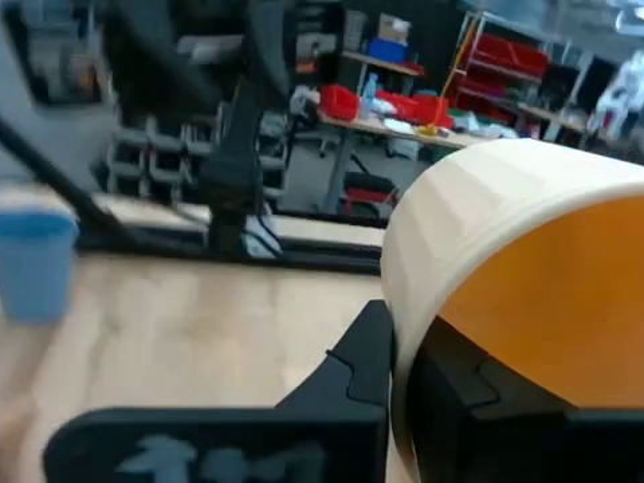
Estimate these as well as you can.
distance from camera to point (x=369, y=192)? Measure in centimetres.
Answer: Relative to the camera, point (x=369, y=192) sits at a depth of 282.3 centimetres.
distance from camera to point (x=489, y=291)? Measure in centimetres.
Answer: Relative to the camera, point (x=489, y=291) sits at a depth of 16.1 centimetres.
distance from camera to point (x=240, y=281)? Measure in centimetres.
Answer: Relative to the camera, point (x=240, y=281) sits at a depth of 62.8 centimetres.
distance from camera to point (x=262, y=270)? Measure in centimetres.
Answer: Relative to the camera, point (x=262, y=270) sits at a depth of 66.5 centimetres.
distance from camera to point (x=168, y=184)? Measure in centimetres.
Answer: Relative to the camera, point (x=168, y=184) sits at a depth of 220.1 centimetres.
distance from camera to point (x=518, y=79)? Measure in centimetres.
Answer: Relative to the camera, point (x=518, y=79) sits at a depth of 385.8 centimetres.
